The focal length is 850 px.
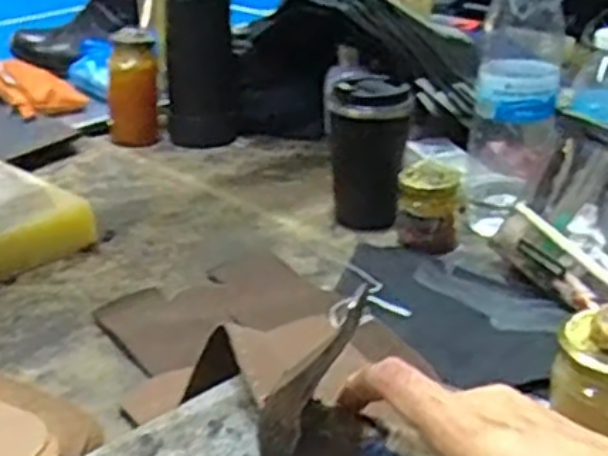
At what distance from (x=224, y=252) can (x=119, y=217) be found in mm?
153

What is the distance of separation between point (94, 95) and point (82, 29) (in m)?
0.165

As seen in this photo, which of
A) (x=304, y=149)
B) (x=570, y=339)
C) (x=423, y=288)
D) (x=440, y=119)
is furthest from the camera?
(x=304, y=149)

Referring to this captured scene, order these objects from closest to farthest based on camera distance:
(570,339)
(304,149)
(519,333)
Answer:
(570,339) < (519,333) < (304,149)

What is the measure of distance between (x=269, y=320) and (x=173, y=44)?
53.0 cm

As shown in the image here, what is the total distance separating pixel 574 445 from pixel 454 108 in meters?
0.714

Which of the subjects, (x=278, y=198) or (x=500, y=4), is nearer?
(x=500, y=4)

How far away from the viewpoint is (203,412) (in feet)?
1.544

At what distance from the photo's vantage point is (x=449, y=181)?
834 millimetres

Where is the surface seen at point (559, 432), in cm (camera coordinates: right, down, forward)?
(9.9, 7.9, 32.9)

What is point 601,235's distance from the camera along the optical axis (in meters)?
0.718

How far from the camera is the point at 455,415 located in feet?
1.101

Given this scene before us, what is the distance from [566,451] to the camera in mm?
321

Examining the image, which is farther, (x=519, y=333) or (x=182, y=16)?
(x=182, y=16)

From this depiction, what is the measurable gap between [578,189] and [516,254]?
8.0 centimetres

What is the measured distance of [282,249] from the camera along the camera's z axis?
2.746ft

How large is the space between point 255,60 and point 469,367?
0.609m

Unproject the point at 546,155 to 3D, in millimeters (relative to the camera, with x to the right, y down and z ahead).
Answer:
(277, -84, 972)

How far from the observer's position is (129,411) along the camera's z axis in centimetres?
62.6

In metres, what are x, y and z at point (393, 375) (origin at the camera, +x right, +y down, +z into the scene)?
(0.037, 0.061, 0.347)

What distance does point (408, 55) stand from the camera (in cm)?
103.7

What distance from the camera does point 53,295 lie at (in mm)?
770

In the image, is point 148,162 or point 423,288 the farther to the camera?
point 148,162
